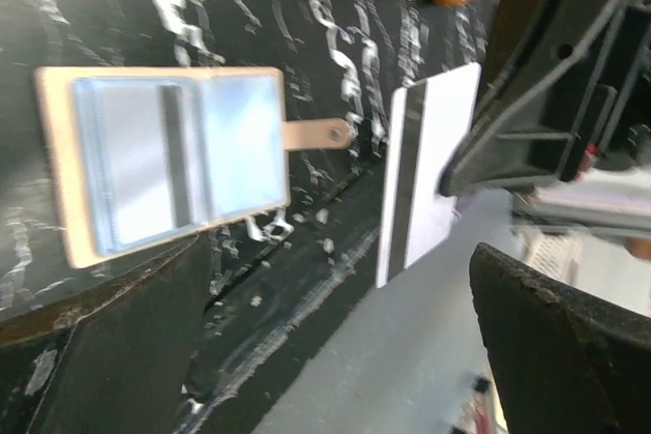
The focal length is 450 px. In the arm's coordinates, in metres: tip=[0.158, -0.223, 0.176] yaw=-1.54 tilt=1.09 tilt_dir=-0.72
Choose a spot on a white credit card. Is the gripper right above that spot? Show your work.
White credit card: at (433, 105)
Going straight down, the gripper lands at: (114, 193)
Error right in the image ≈ 0.037 m
Error up in the image ≈ 0.046 m
Image right, in the arm's axes = (cos(yaw), sin(yaw)) = (cos(-1.54), sin(-1.54)) = (0.031, -1.000)
Image up, in the arm's axes = (-sin(yaw), cos(yaw)) = (1.000, 0.031)
Move = error right × image right + error up × image up = 0.037 × (0.031, -1.000) + 0.046 × (1.000, 0.031) = (0.047, -0.036) m
Target = tip + move = (0.158, -0.223) + (0.047, -0.036) = (0.205, -0.259) m
Distance to move = √(0.047² + (-0.036)²) = 0.059 m
Lined up (within 0.02 m)? 0.059 ≥ 0.02, so no
